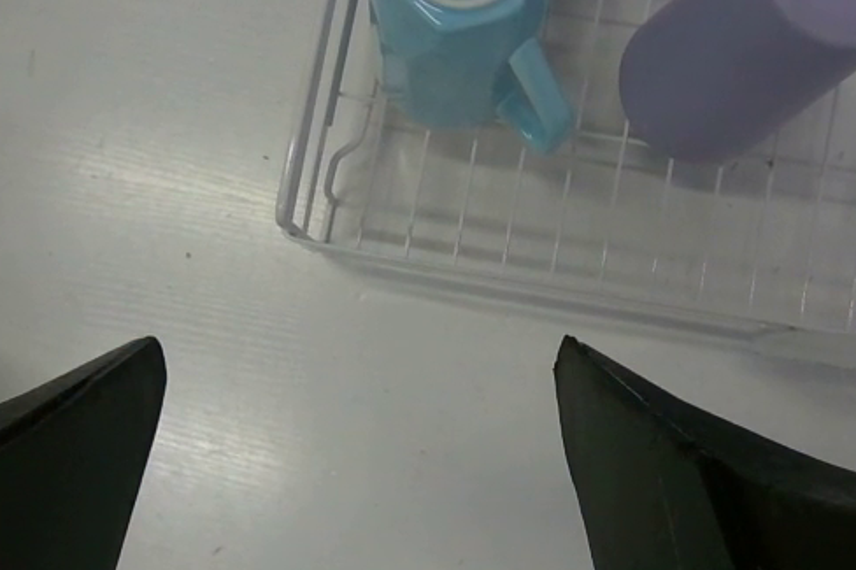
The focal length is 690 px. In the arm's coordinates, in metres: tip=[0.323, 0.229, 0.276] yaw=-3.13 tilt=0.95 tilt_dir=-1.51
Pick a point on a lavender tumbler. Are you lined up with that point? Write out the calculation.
Lavender tumbler: at (762, 14)
Where the gripper would land if lowered straight down: (407, 335)
Gap right in the picture ≈ 0.136 m
Gap up in the picture ≈ 0.120 m
Picture right, in the arm's axes = (cos(yaw), sin(yaw)) = (cos(-3.13), sin(-3.13)) = (-1.000, -0.012)
Picture up, in the arm's axes = (-sin(yaw), cos(yaw)) = (0.012, -1.000)
Move = gap right × picture right + gap up × picture up = 0.136 × (-1.000, -0.012) + 0.120 × (0.012, -1.000) = (-0.135, -0.122) m
New position = tip + move = (0.323, 0.229) + (-0.135, -0.122) = (0.188, 0.107) m
Length of the move = √((-0.135)² + (-0.122)²) = 0.182 m
Lined up (within 0.02 m)? 0.182 ≥ 0.02, so no
